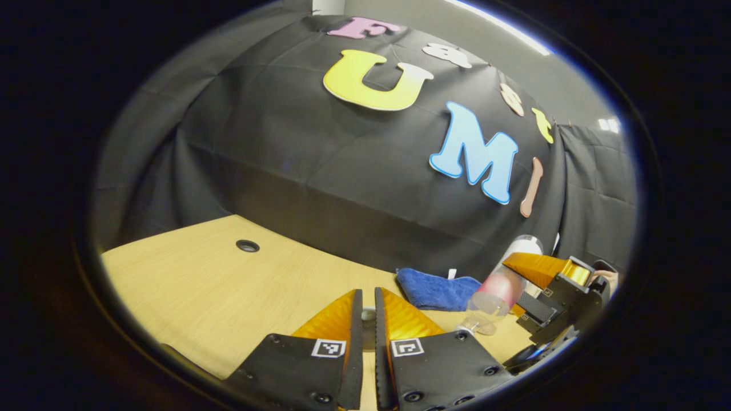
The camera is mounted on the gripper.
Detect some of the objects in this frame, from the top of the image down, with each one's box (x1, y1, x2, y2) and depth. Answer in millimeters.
1. yellow letter U: [323, 50, 433, 111], 439 mm
2. blue letter M: [429, 102, 518, 204], 512 mm
3. blue cloth pouch: [396, 268, 481, 311], 394 mm

